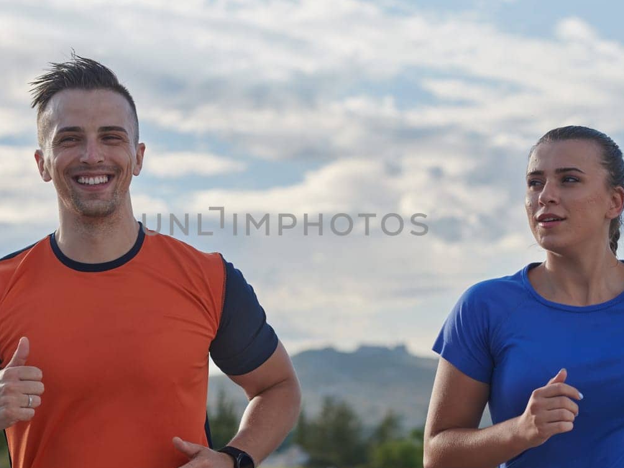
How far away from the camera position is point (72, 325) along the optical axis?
12.7 feet

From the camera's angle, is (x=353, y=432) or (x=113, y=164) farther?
(x=353, y=432)

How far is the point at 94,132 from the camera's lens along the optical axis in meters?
3.99

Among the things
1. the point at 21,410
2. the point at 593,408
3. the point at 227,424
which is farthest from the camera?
the point at 227,424

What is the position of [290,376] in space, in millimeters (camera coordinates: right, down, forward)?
(-93, 614, 4347)

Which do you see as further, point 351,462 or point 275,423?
point 351,462

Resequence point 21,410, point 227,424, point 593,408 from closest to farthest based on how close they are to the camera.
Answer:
point 21,410
point 593,408
point 227,424

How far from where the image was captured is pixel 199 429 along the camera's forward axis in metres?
3.96

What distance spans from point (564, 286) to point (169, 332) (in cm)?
169

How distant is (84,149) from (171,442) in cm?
119

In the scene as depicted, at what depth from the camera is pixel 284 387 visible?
4.28m

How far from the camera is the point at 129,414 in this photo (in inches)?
150

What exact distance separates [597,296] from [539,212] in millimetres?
456

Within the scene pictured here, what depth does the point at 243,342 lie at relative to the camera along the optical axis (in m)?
4.15

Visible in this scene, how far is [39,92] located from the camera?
4234mm

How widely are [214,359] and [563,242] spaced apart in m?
1.53

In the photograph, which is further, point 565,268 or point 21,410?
point 565,268

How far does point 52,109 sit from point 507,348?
6.94ft

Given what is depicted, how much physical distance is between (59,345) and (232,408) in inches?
2559

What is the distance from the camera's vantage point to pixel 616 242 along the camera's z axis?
15.5ft

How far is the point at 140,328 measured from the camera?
3893 millimetres

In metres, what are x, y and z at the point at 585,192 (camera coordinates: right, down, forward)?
(1.14, -0.17, 4.24)

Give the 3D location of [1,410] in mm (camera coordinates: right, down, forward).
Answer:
(-1079, 613, 3472)
